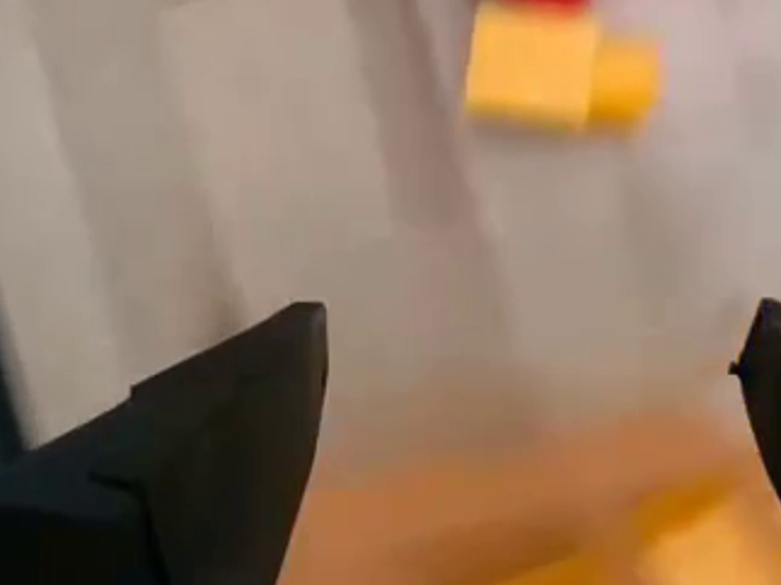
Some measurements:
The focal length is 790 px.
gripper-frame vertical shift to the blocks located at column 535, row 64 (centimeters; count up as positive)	+0.8
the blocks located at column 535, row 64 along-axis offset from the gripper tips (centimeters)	14.7
